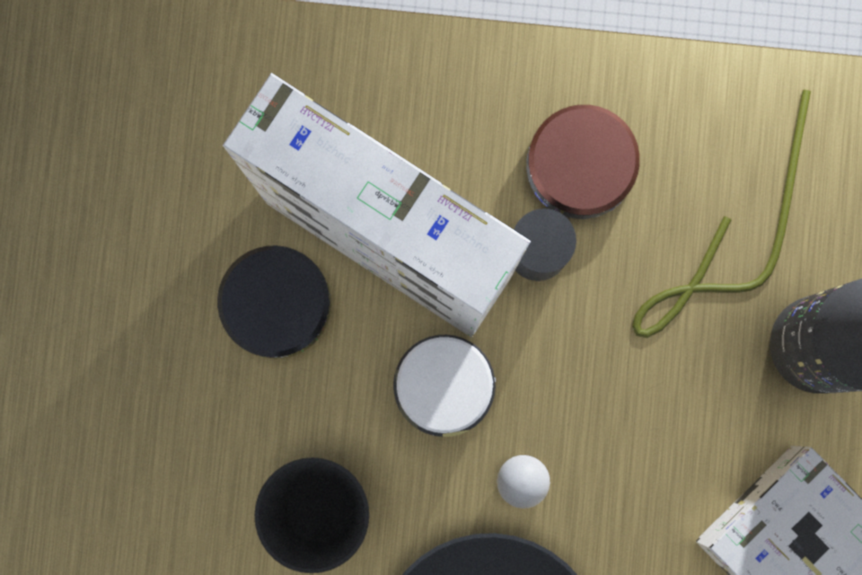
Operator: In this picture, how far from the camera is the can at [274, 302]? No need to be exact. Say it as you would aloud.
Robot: one hundred twenty-six centimetres
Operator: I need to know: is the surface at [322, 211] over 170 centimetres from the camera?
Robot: no
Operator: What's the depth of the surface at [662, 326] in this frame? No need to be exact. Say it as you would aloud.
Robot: one hundred twenty-nine centimetres
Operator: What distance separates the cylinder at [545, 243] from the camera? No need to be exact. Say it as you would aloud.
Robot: one hundred twenty-three centimetres
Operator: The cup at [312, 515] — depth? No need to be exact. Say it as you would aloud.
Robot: one hundred twenty-eight centimetres
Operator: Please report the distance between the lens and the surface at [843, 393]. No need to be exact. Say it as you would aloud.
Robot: one hundred twenty-nine centimetres
